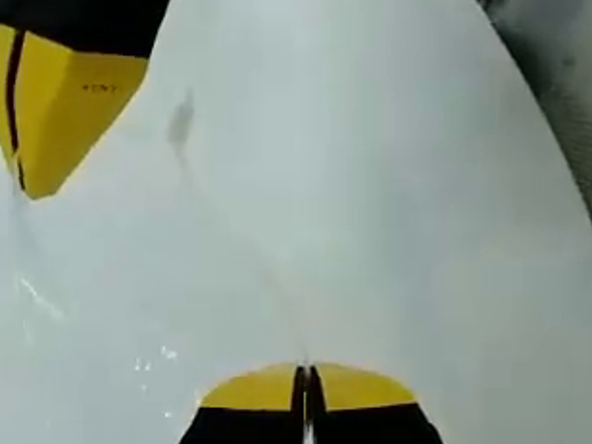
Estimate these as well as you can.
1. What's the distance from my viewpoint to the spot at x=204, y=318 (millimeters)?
About 222 millimeters.
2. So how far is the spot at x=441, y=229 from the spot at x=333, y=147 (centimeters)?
About 8.2 centimeters.
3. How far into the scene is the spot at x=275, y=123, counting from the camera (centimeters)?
About 26.2 centimeters.
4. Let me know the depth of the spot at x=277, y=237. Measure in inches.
About 8.8 inches.
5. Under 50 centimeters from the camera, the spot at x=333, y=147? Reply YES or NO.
YES.
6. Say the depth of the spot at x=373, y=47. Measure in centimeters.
About 25.6 centimeters.
